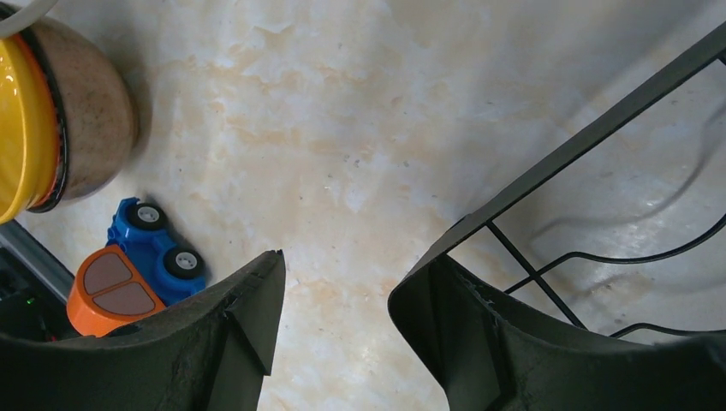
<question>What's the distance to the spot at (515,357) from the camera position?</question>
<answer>About 6.6 centimeters.</answer>
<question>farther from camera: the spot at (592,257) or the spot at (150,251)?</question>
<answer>The spot at (150,251) is deeper.</answer>
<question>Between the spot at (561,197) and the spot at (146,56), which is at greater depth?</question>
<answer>My answer is the spot at (146,56).</answer>
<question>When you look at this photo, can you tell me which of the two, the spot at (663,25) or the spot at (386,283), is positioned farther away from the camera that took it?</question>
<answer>That would be the spot at (386,283).</answer>
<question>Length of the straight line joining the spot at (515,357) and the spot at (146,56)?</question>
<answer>Around 29.6 centimeters.</answer>
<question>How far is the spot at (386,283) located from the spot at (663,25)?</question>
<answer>Close to 16.6 centimeters.</answer>
